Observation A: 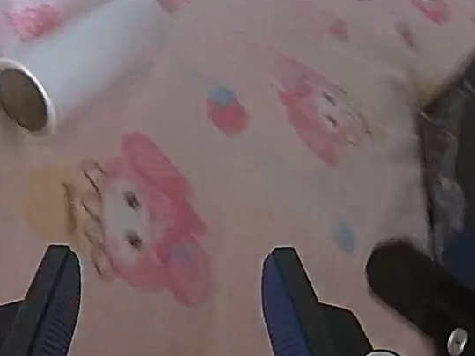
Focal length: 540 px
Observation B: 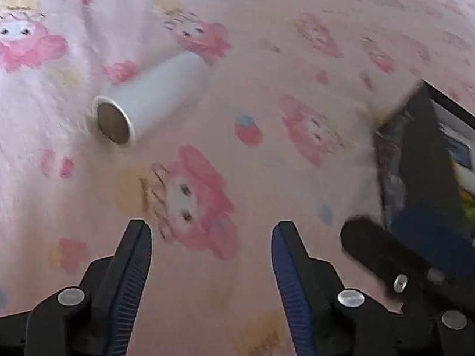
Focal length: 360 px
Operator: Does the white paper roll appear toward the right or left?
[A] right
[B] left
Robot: [B] left
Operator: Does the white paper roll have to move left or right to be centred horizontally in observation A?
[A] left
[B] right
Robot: [B] right
